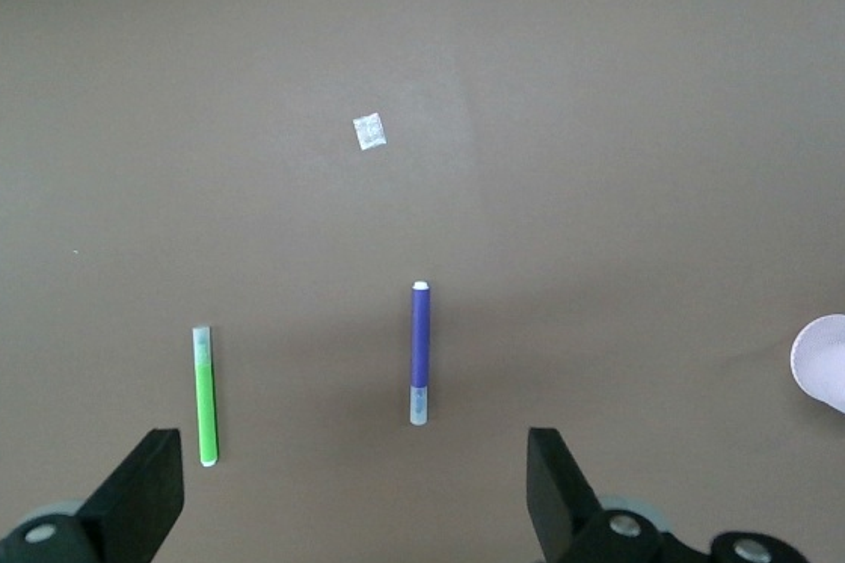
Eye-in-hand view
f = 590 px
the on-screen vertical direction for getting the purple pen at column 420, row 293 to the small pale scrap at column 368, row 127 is up
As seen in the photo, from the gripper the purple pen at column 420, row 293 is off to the right.
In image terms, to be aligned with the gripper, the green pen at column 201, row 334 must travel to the right.
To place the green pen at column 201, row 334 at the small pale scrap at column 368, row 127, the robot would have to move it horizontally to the right in the image.
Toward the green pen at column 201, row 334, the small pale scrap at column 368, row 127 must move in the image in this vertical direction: down.
